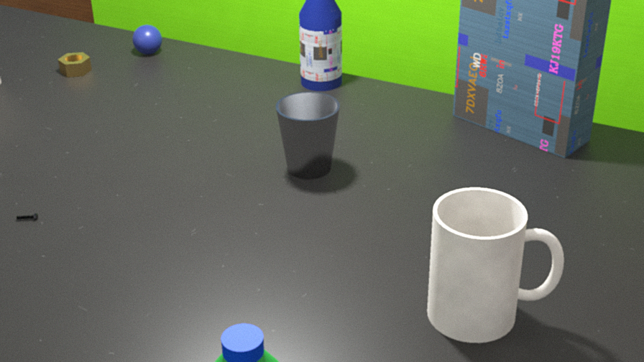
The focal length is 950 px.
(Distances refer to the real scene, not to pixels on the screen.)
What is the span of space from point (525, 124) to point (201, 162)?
392 mm

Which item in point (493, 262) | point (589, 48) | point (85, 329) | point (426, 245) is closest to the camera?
point (493, 262)

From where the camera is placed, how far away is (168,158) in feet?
3.734

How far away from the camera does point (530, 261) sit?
95.3 cm

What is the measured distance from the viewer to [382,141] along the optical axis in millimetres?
1167

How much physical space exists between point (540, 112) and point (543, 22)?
111 millimetres

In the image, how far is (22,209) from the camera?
1.046 metres

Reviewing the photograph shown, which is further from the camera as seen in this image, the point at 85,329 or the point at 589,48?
the point at 589,48

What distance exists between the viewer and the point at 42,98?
1.282m

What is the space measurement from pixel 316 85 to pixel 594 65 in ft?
1.227

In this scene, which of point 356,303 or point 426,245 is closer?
point 356,303

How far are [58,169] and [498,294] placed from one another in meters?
0.563

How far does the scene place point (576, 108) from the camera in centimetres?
109.9

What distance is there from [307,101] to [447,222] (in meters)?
0.302

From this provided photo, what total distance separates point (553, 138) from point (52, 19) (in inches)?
32.98

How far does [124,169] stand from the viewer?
1.118m

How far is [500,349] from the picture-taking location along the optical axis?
841 mm

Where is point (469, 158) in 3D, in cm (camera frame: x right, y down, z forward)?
(17.6, -2.7, 112.9)

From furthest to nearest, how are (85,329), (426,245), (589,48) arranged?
(589,48), (426,245), (85,329)

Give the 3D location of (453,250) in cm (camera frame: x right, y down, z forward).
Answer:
(11.2, 5.9, 80.7)

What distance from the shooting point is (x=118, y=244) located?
3.237 feet

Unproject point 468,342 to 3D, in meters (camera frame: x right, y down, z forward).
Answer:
(0.131, 0.145, 0.850)
